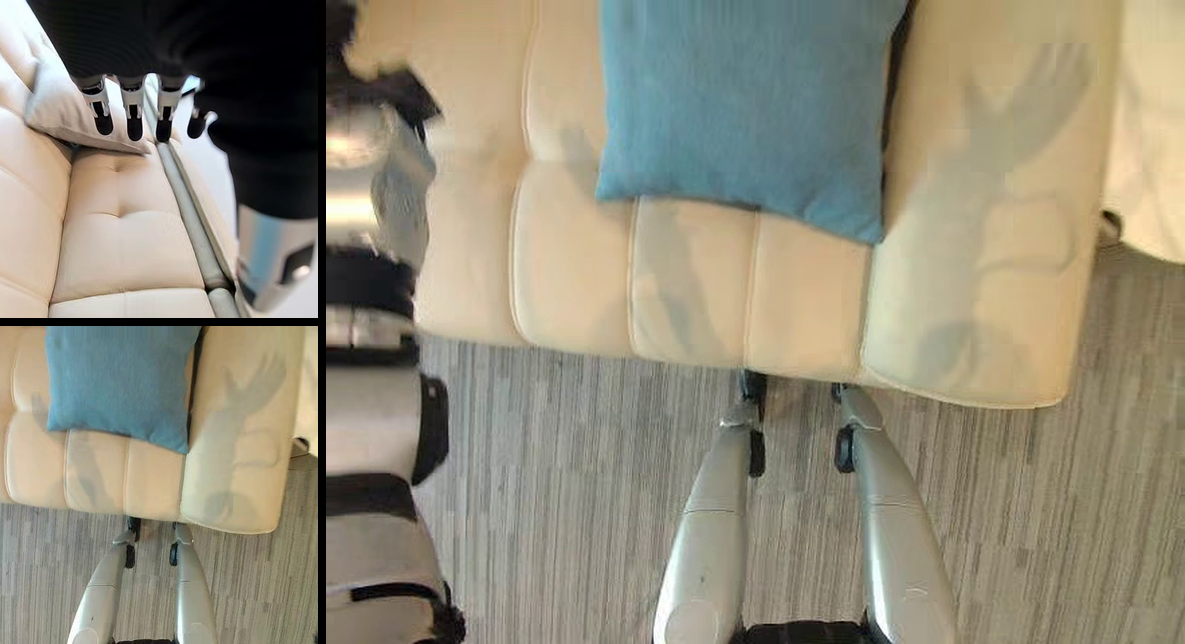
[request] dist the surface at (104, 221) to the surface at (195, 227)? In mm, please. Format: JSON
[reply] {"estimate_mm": 230}
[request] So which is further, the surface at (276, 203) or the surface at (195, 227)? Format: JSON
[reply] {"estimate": "surface at (195, 227)"}
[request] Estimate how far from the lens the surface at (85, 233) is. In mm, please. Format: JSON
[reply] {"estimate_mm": 483}
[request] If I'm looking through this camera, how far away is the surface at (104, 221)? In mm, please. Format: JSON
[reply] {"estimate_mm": 509}
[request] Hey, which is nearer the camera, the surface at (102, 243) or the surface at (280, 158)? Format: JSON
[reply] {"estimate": "surface at (280, 158)"}
